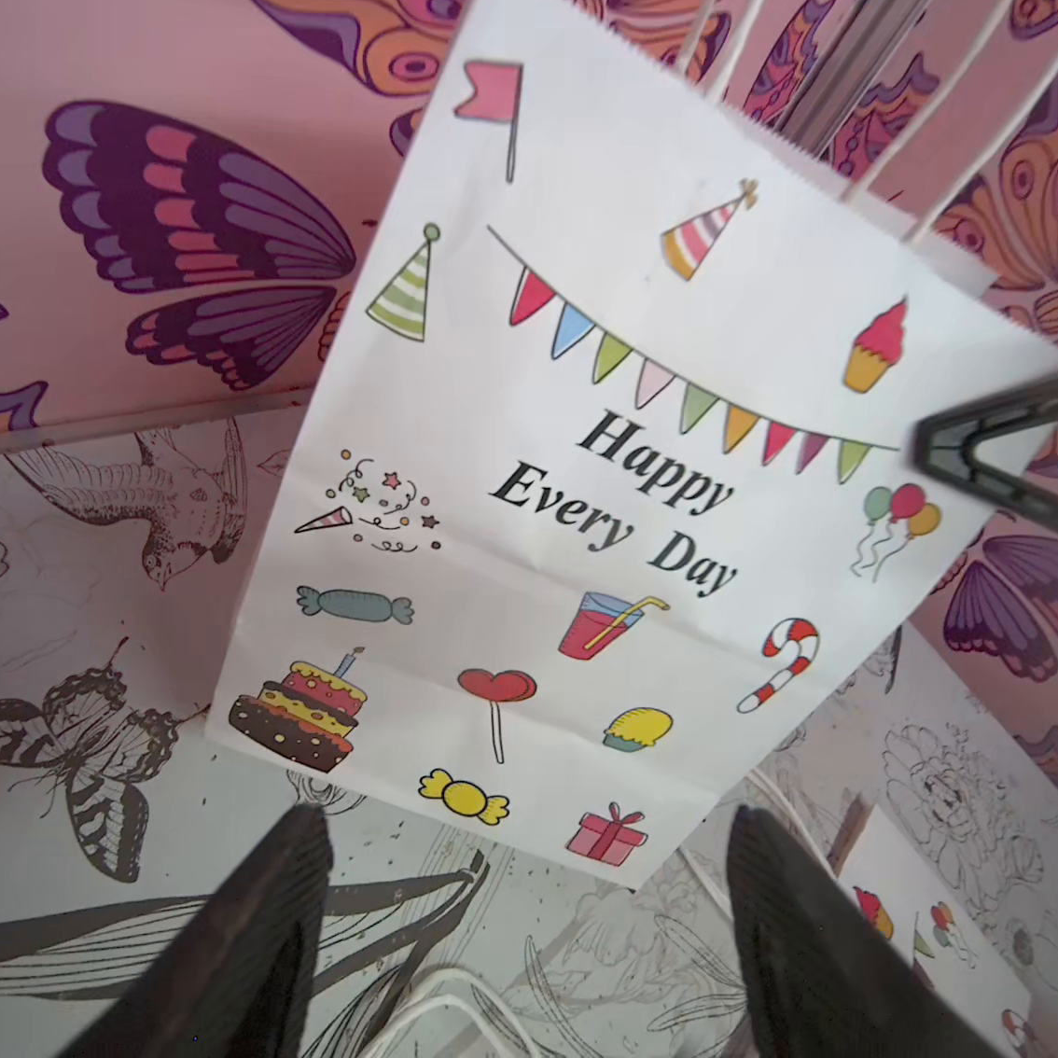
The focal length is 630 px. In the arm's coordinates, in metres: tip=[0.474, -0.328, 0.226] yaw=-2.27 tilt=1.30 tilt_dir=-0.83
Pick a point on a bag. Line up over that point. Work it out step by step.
Bag: pixel (605, 531)
Spot straight below the gripper: (296, 1045)
Gap right in the image ≈ 0.040 m
Gap up in the image ≈ 0.104 m
Image right, in the arm's axes = (cos(yaw), sin(yaw)) = (cos(-2.27), sin(-2.27)) = (-0.644, -0.765)
Image up, in the arm's axes = (-sin(yaw), cos(yaw)) = (0.765, -0.644)
Move = gap right × image right + gap up × image up = 0.040 × (-0.644, -0.765) + 0.104 × (0.765, -0.644) = (0.054, -0.098) m
Target = tip + move = (0.474, -0.328) + (0.054, -0.098) = (0.528, -0.426) m
Length of the move = √(0.054² + (-0.098)²) = 0.112 m
Lined up to begin with (within 0.02 m)? 0.112 ≥ 0.02, so no
